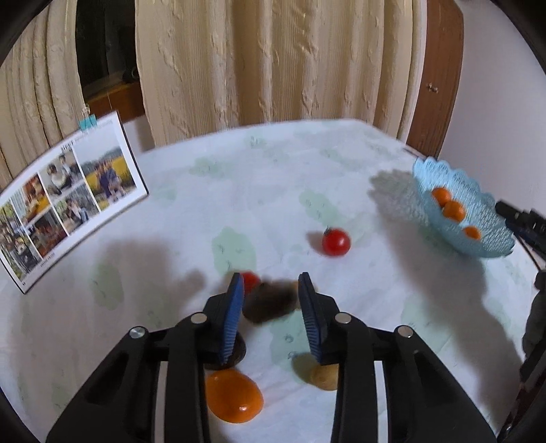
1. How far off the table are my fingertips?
Roughly 5.1 cm.
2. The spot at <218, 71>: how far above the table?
Roughly 14.1 cm.
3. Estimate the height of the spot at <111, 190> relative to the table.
Roughly 3.4 cm.
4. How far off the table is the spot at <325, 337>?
Roughly 9.0 cm.
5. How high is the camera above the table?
Roughly 16.9 cm.
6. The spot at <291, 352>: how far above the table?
Roughly 0.0 cm.
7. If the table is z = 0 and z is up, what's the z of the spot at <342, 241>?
Roughly 1.9 cm.
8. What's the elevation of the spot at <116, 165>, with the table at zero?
Roughly 6.2 cm.
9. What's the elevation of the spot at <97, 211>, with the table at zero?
Roughly 2.1 cm.
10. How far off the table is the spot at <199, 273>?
Roughly 0.0 cm.
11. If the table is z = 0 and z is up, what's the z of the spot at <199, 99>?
Roughly 6.6 cm.
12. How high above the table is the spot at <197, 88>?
Roughly 9.8 cm.
